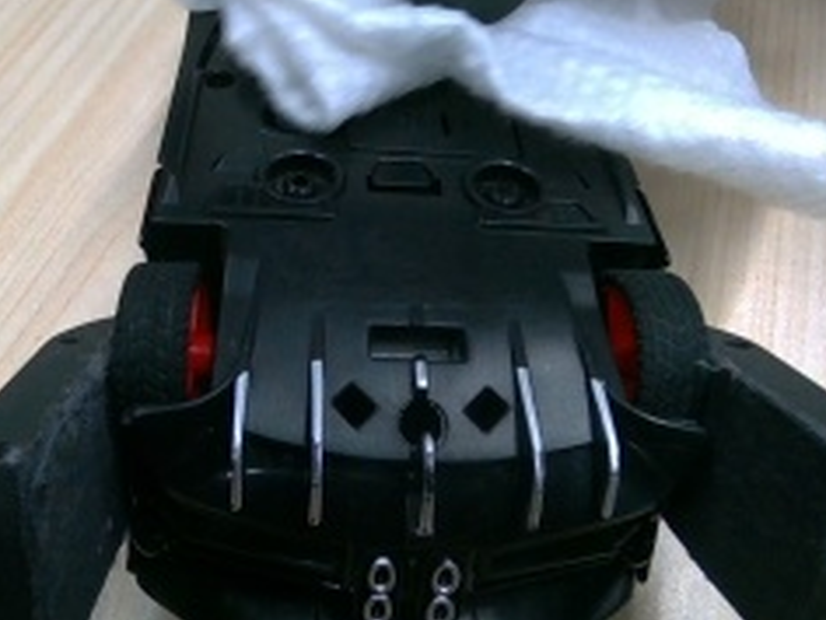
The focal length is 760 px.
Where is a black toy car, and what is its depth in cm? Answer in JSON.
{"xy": [400, 292], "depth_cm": 8.0}
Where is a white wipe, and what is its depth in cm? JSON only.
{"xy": [610, 61], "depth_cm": 10.6}
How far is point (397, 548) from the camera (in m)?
0.073
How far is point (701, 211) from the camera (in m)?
0.142
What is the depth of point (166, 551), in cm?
8.4
